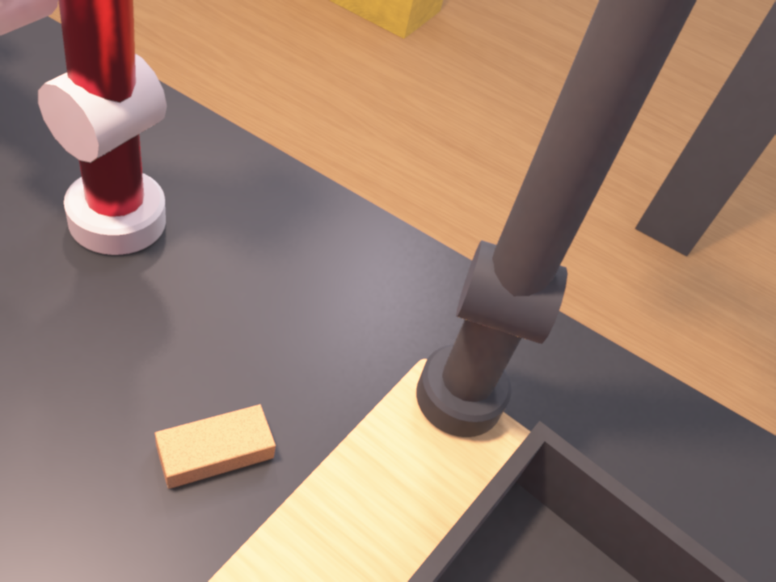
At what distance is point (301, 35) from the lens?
2.596 metres

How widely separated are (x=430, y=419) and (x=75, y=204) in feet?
1.255

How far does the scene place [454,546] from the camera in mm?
522

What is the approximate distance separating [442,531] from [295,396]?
0.168 m

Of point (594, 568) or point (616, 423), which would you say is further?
point (616, 423)

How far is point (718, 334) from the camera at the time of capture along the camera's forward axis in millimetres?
2061

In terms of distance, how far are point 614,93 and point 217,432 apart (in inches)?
15.20

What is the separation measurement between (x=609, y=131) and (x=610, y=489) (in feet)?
0.914

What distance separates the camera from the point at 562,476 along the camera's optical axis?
0.599 meters

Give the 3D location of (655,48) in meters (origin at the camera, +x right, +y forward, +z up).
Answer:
(0.143, 0.405, 0.129)

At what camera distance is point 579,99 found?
43.6 cm

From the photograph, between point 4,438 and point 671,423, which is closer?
point 4,438

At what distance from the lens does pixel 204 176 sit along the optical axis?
0.812 meters

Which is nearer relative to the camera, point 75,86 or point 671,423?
point 75,86

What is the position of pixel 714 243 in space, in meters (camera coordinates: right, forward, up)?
(0.990, 2.302, 0.143)

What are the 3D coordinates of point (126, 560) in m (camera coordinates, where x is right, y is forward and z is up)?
(-0.189, 0.548, -0.194)

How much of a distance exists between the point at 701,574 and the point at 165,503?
1.318ft

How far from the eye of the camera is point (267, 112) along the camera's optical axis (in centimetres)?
230.1

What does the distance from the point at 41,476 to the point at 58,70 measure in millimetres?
510

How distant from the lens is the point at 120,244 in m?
0.709

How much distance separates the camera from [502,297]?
544 mm
